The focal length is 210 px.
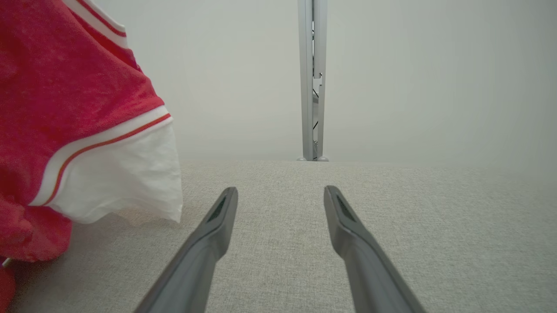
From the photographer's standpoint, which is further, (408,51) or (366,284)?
(408,51)

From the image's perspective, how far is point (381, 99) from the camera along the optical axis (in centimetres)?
61.4

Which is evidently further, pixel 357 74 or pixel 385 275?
pixel 357 74

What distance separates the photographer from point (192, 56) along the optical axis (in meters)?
0.652

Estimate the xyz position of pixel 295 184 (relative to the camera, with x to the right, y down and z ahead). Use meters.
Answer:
(0.029, 0.016, 0.347)

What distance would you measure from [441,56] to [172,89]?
79.7 centimetres

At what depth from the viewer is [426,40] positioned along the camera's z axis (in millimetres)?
528

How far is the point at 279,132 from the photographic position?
2.343 ft

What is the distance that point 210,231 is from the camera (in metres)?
0.079

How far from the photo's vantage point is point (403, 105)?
0.609 m

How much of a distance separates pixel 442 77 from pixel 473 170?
330 millimetres

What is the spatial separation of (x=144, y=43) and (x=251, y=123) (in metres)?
0.413

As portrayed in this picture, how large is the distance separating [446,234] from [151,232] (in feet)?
1.146

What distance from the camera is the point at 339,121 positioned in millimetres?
671

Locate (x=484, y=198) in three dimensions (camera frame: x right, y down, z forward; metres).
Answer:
(0.294, 0.035, 0.292)

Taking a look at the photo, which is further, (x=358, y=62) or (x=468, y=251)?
(x=358, y=62)

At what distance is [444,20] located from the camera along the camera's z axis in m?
0.501
